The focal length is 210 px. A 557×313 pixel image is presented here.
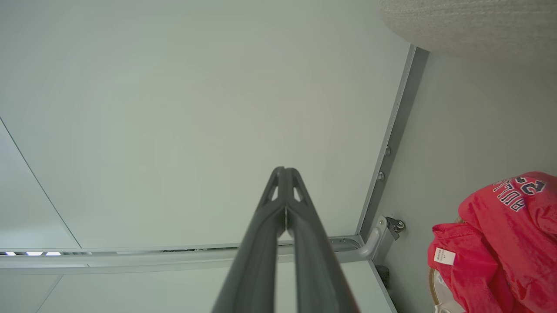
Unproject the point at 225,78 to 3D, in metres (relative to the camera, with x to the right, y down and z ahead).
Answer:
(-0.145, -0.212, 0.581)

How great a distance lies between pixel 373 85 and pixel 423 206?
39.9 cm

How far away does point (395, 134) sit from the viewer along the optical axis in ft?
2.531

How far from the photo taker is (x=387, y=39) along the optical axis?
0.564 metres

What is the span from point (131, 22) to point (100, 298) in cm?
83.2

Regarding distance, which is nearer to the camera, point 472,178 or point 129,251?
point 472,178

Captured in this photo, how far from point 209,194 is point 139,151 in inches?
10.42

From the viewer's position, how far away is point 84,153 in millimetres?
634

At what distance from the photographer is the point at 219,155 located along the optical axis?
0.692 metres

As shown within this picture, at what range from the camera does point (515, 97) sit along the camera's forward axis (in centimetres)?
39.3

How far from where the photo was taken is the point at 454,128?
534 mm

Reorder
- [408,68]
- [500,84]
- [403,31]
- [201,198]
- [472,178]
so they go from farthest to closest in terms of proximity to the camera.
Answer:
[201,198]
[408,68]
[472,178]
[500,84]
[403,31]

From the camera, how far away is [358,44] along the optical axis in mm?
565

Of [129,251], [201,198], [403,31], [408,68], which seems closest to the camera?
[403,31]

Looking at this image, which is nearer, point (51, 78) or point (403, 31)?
point (403, 31)

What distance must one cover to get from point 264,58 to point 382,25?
318 mm

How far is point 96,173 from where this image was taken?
673 mm

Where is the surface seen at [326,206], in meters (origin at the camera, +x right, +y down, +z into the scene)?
(0.190, 0.203, 0.847)

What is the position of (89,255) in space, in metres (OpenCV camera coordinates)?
(-0.726, 0.384, 0.786)

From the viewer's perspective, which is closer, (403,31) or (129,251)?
(403,31)

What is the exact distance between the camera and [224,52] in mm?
551

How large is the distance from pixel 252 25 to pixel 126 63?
33.5 cm

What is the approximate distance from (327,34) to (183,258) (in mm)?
891
